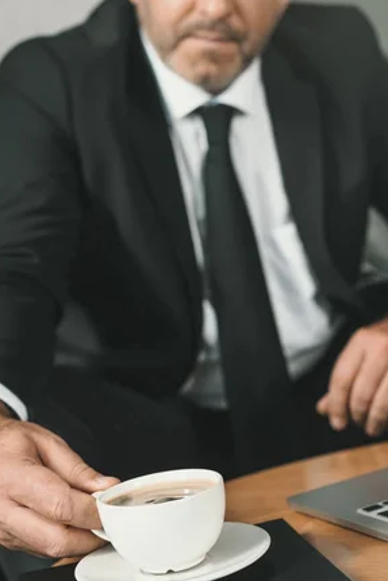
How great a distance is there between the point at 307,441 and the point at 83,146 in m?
0.54

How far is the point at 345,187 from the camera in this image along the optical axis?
5.24ft

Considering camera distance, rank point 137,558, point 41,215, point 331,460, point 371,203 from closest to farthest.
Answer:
1. point 137,558
2. point 331,460
3. point 41,215
4. point 371,203

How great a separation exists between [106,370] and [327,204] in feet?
1.41

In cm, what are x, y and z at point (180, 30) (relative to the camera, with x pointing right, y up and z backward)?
(-2, 37, -147)

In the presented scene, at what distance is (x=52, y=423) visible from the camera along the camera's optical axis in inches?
45.9

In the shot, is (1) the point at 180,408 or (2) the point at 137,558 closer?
(2) the point at 137,558

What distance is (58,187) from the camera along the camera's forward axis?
4.53 ft

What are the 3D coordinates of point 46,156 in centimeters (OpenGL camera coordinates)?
(-20, 18, -139)

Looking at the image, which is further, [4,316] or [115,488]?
[4,316]

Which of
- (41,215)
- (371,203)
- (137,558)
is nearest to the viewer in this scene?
(137,558)

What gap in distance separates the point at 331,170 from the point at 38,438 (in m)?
0.89

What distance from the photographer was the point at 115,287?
4.91ft

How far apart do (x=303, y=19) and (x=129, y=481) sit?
1226mm

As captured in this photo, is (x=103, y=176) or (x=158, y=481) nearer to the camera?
(x=158, y=481)

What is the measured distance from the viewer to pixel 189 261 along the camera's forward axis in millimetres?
1463

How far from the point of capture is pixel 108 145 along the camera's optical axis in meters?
1.43

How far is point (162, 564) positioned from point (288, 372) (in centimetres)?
86

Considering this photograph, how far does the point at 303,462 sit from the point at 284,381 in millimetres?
400

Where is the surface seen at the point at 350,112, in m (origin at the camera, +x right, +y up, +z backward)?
(0.25, 0.28, -1.63)

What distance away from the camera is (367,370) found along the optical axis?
115 cm

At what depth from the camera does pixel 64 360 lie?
1.56 meters

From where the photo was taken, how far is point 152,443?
1.34m
